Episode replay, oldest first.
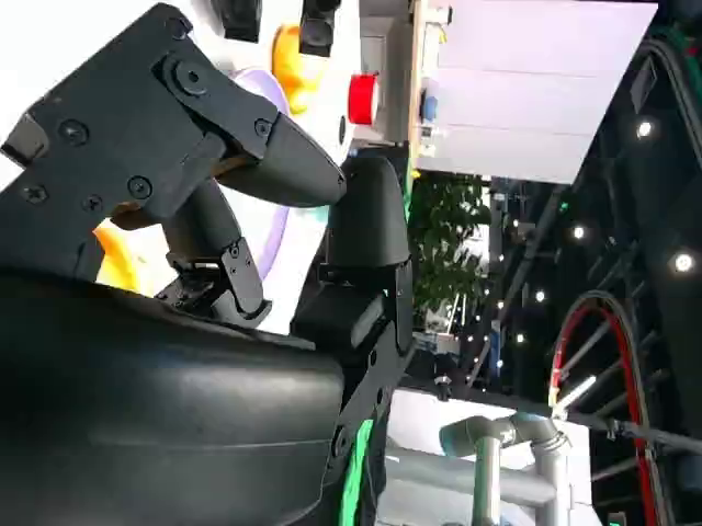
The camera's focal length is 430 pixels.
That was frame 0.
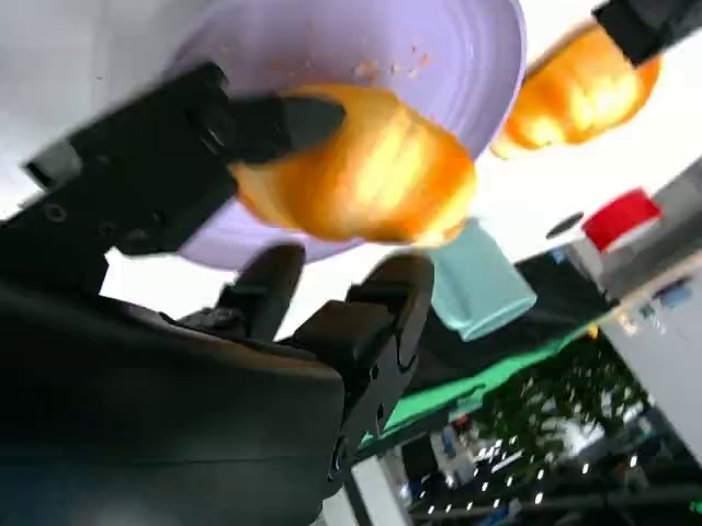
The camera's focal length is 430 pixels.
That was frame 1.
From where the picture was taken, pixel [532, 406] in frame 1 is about 3.48 m away.
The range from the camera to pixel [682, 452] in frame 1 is 3.36 m.
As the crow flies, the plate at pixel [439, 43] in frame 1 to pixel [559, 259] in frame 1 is 0.91 m.
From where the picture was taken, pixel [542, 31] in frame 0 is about 1.99 m away.
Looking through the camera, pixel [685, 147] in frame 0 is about 3.01 m away.
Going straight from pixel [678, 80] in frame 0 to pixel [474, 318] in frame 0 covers 2.87 m.
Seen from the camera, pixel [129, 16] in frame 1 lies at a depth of 0.13 m.
